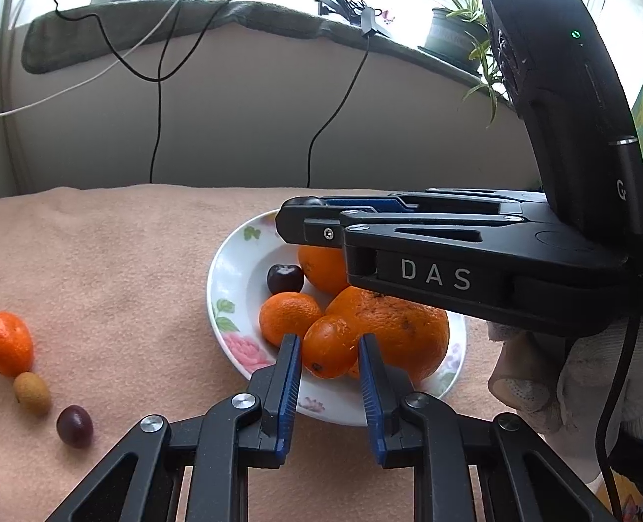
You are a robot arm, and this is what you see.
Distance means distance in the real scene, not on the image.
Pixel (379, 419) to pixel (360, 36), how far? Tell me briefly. Straight-line distance, pixel (379, 419) to pixel (360, 36): 449 mm.
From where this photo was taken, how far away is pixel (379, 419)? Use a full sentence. From the lens, pixel (379, 419) is about 73 mm away.
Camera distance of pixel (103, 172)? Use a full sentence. From where the picture was taken, pixel (103, 172) is about 349 mm away.
